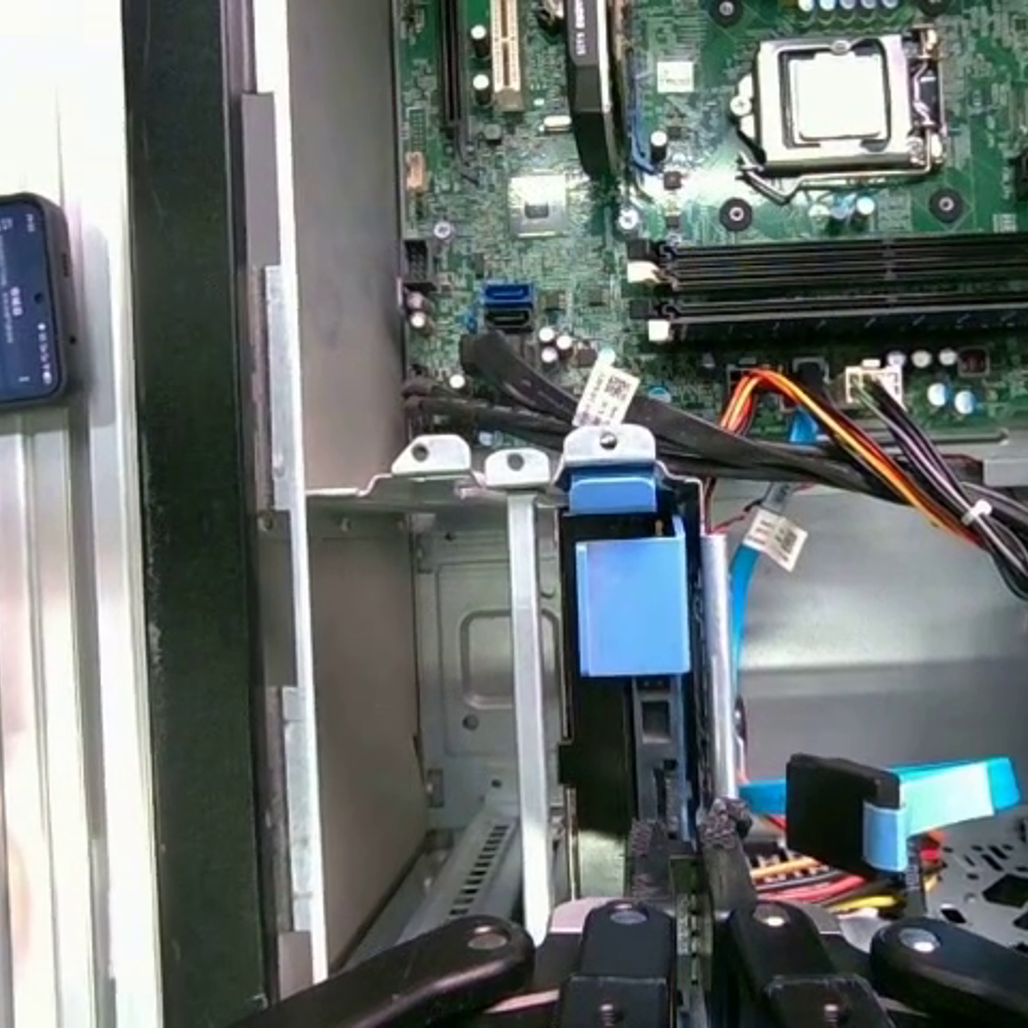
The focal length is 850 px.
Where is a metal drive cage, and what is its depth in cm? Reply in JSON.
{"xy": [530, 686], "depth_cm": 16.5}
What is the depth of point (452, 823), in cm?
31.3
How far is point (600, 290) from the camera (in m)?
0.301
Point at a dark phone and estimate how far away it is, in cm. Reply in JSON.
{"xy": [3, 300], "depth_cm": 31.0}
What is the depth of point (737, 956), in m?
0.106
